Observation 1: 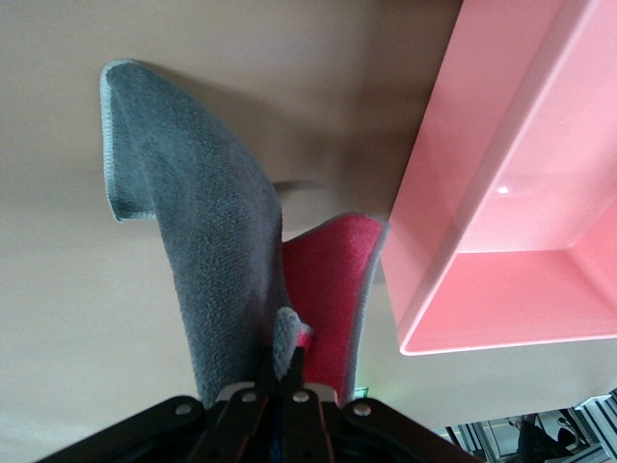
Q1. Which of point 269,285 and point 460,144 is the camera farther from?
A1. Point 460,144.

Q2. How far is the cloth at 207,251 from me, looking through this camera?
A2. Approximately 6.4 in.

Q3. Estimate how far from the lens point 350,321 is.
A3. Approximately 7.1 in.

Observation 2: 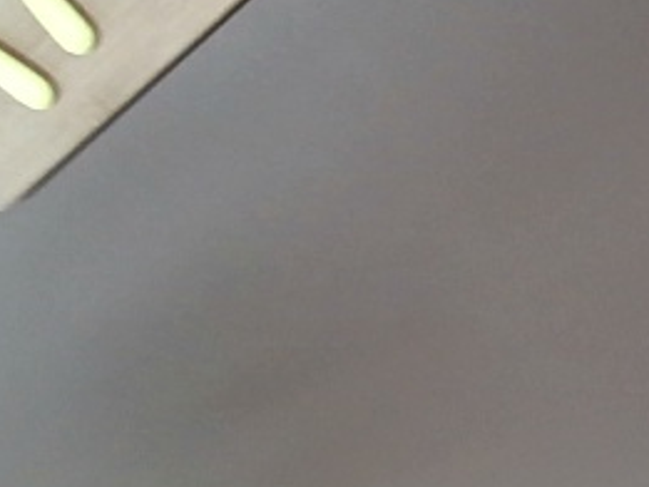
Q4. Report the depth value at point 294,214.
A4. Approximately 23.8 in.

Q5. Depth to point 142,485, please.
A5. Approximately 29.6 in.

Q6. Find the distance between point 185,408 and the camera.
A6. Approximately 27.7 in.

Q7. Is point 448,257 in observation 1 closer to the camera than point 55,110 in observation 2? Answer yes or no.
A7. Yes.

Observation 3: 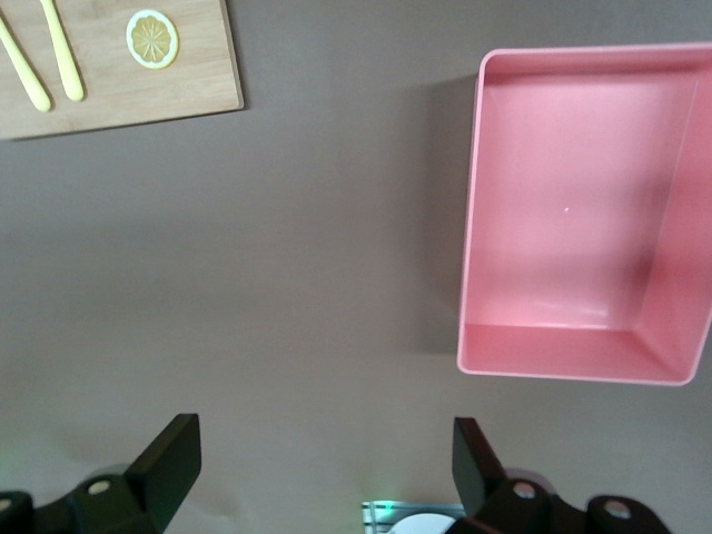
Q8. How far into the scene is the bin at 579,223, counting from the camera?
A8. Approximately 19.6 in.

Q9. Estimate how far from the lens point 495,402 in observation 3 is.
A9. Approximately 23.5 in.

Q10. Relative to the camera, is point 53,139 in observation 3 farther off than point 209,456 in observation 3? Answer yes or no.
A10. No.

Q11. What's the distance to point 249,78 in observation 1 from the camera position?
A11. Approximately 8.9 in.

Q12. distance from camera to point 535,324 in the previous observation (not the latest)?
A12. Approximately 23.1 in.

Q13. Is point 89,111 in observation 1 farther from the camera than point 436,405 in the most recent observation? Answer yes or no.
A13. No.

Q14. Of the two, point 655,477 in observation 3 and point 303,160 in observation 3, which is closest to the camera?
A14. Point 303,160 in observation 3.

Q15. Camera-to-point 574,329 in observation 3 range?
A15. Approximately 21.3 in.

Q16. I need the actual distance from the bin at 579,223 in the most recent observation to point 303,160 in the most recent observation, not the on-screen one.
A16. Approximately 13.0 in.

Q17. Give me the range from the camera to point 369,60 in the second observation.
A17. Approximately 21.5 in.

